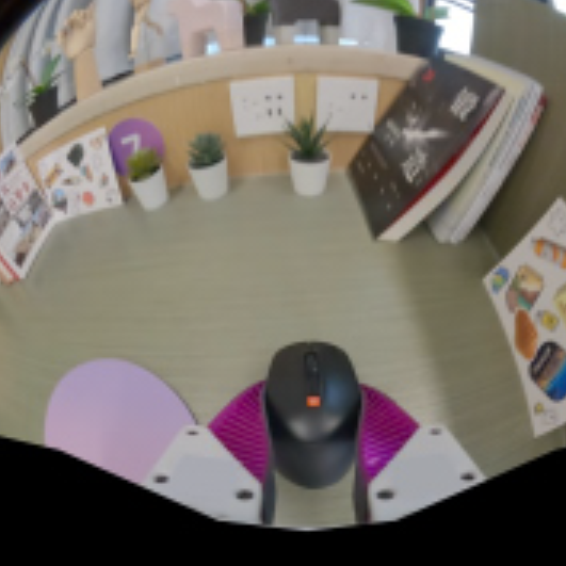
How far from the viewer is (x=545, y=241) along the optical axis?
0.627ft

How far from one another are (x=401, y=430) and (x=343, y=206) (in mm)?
330

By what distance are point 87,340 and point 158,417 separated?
144 mm

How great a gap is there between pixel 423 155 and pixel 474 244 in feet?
0.500

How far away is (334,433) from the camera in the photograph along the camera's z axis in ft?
0.376

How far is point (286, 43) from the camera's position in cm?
32.9

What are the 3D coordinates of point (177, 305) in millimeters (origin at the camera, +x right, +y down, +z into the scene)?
(-117, 25, 294)

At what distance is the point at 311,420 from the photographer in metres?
0.115

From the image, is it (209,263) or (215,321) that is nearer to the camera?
(215,321)

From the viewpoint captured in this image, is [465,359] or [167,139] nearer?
[465,359]

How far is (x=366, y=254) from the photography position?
319mm

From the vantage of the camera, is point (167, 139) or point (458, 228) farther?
point (167, 139)

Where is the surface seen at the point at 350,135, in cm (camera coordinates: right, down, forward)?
(10.1, -22.9, 38.4)

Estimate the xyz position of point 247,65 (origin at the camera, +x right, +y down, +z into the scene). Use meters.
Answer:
(-0.056, -0.294, 0.292)

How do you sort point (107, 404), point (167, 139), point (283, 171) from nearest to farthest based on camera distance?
point (107, 404)
point (167, 139)
point (283, 171)

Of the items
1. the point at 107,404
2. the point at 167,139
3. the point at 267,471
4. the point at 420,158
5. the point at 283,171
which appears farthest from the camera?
the point at 283,171

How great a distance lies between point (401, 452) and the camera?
0.264 feet

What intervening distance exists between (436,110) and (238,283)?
310mm

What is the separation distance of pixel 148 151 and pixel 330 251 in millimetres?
310

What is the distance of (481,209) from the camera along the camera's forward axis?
0.900ft

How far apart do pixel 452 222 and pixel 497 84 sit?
0.187m

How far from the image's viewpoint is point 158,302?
0.978ft

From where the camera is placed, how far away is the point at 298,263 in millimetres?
318
